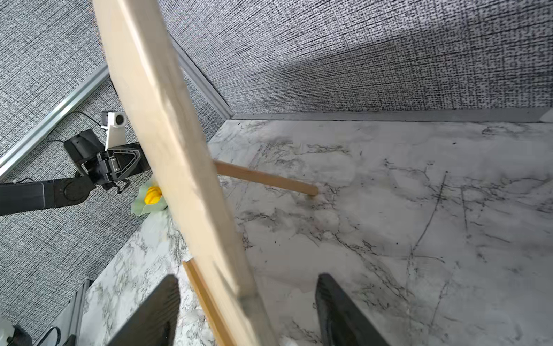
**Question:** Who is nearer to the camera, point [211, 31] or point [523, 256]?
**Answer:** Point [523, 256] is nearer.

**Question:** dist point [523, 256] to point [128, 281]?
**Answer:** They're about 28.5 inches apart.

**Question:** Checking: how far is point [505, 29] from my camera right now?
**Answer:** It's roughly 10.2 inches from the lens.

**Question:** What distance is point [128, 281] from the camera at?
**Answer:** 23.2 inches.

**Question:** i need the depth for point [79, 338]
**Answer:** Around 22.2 inches.

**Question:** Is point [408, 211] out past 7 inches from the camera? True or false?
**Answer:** True

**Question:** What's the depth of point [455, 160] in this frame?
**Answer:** Depth: 12.0 inches.

